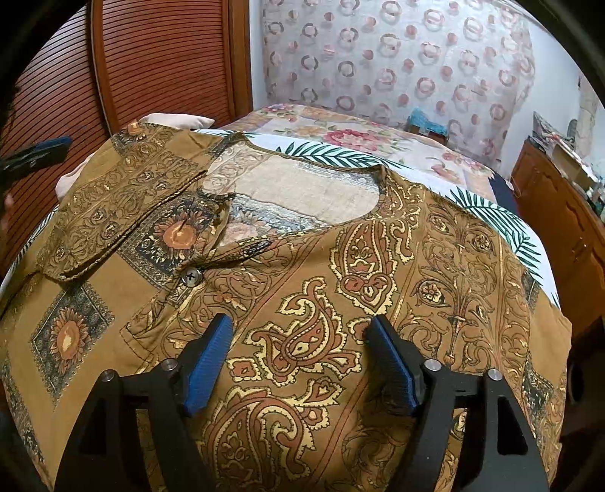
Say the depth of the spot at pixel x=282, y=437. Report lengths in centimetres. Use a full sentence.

From the lens, the spot at pixel x=282, y=437 is about 7.5 centimetres away.

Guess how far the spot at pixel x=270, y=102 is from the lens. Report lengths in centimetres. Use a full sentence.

From where the picture was taken, the spot at pixel x=270, y=102 is about 179.9 centimetres away.

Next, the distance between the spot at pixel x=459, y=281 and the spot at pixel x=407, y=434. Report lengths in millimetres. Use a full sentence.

The straight-line distance between the spot at pixel x=459, y=281 and the spot at pixel x=407, y=434 is 99 millimetres.

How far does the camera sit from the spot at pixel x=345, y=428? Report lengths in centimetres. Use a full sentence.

In camera coordinates, the spot at pixel x=345, y=428 has a depth of 7.9 centimetres.

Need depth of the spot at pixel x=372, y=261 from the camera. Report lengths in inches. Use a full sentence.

The spot at pixel x=372, y=261 lies at roughly 5.3 inches from the camera.

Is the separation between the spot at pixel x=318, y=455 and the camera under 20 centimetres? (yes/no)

yes

